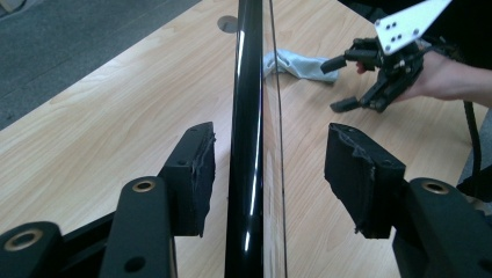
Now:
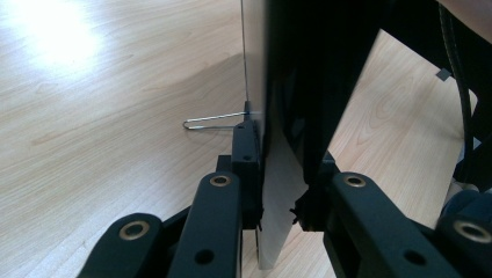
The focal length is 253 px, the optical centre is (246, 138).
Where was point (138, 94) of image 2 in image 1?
hidden
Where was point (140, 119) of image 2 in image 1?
hidden
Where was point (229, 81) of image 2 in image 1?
hidden
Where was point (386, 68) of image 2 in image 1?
hidden
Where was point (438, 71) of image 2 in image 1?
hidden
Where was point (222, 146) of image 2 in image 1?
hidden
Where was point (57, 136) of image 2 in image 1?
hidden
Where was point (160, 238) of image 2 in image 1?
on the gripper
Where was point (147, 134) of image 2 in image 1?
hidden
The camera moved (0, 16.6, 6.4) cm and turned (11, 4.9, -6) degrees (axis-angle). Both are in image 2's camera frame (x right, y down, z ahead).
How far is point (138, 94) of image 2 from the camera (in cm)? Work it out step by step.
Match in image 1: hidden, so can't triangulate
Estimated depth ~ 29.0 cm
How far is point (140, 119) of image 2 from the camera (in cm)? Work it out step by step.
Match in image 1: hidden, so can't triangulate
Estimated depth ~ 27.3 cm
